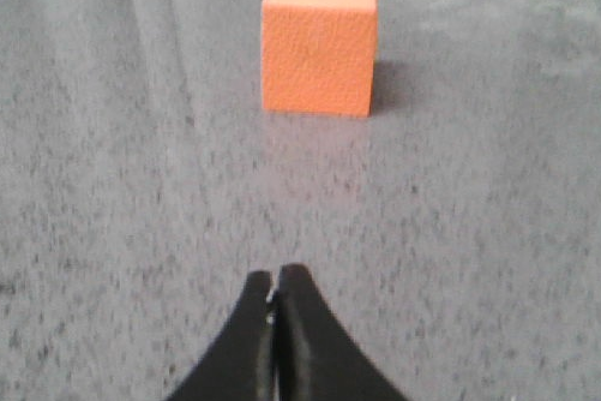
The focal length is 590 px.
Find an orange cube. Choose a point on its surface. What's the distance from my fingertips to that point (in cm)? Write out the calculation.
Where the fingertips would meet: at (290, 314), depth ≈ 11.7 cm
Orange cube: at (318, 41), depth ≈ 30.5 cm
Forward = object depth - fingertip depth = 30.5 - 11.7 = 18.8 cm
Right of the fingertips ≈ 1.9 cm
Down from the fingertips ≈ -8.9 cm
Total distance = √(forward² + right² + down²) = √(18.8² + 1.9² + (-8.9)²) = 20.9 cm
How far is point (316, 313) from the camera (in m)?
0.092
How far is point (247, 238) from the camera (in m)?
0.235
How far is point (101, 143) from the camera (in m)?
0.299
